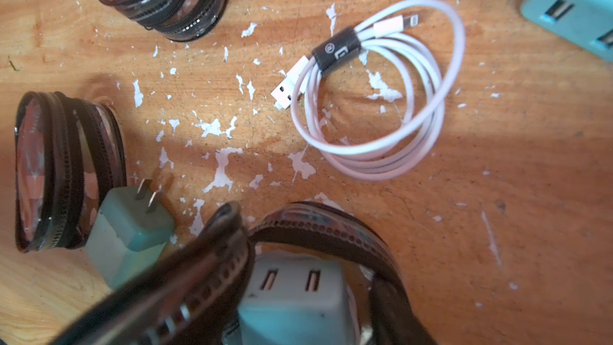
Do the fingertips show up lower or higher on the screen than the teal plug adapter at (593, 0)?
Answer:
In the image, the fingertips appear lower than the teal plug adapter at (593, 0).
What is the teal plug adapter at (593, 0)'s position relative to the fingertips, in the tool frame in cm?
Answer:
The hand-frame displacement from the fingertips to the teal plug adapter at (593, 0) is 9.3 centimeters right, 9.1 centimeters up and 2.8 centimeters forward.
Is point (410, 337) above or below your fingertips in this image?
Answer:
Point (410, 337) appears below the fingertips in the image.
